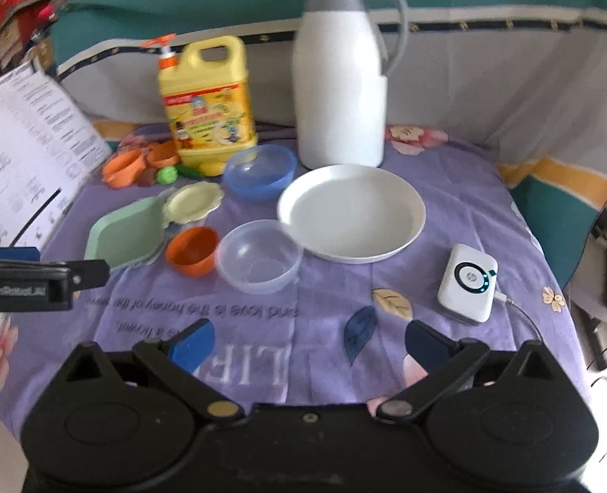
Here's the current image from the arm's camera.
Comparing the orange bowl at (192, 250) and the blue bowl at (259, 171), the smaller distance from the camera belongs to the orange bowl.
The camera sees the white jug at (339, 87) at a depth of 366 mm.
Of the white plate at (351, 212) and the point at (414, 94), the one sitting further away is the point at (414, 94).
Between the point at (449, 404) and the purple-clothed desk at (457, 210), the distance is 390 mm.
In this image, the depth of the point at (228, 314) is roughly 298 mm.
Of the point at (162, 314) and the point at (228, 221), the one farther from the camera is the point at (228, 221).
